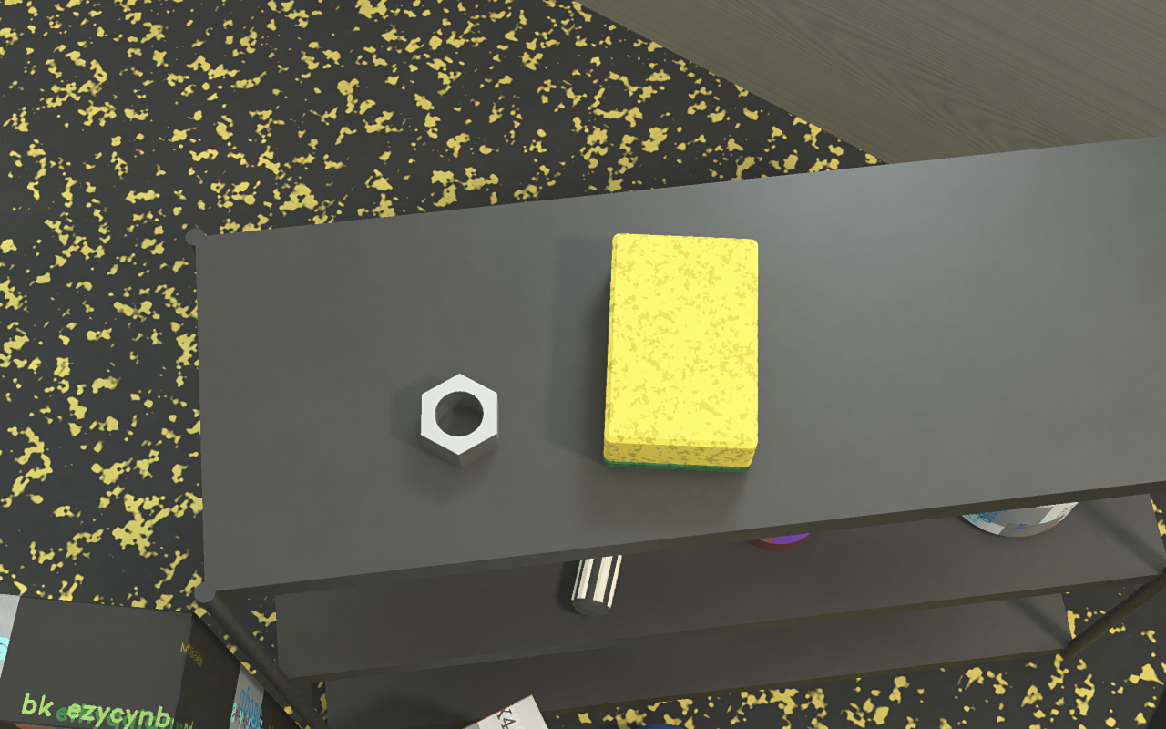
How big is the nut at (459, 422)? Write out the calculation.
Actual size ≈ 4.0 cm
Edge pixels: (459, 374), (459, 466)
Apparent size = 466 − 374 = 92 px
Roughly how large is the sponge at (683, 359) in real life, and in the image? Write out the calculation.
Actual size ≈ 10.1 cm
Edge pixels: (679, 468), (689, 237)
Apparent size = √((689 − 679)² + (468 − 237)²) = 231 px
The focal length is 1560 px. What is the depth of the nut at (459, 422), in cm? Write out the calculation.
Distance from the camera = focal length × actual size / apparent size = 1560 × 4.0 / 92 = 67.8 cm
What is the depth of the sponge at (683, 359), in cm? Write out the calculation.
Distance from the camera = focal length × actual size / apparent size = 1560 × 10.1 / 231 = 68.2 cm
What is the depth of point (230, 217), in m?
1.14
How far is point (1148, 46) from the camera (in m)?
0.91
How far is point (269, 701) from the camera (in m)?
0.86
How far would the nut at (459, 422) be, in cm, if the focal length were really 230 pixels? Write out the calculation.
Distance from the camera = focal length × actual size / apparent size = 230 × 4.0 / 92 = 10.0 cm
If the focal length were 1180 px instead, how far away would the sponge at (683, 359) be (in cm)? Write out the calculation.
Distance from the camera = focal length × actual size / apparent size = 1180 × 10.1 / 231 = 51.6 cm
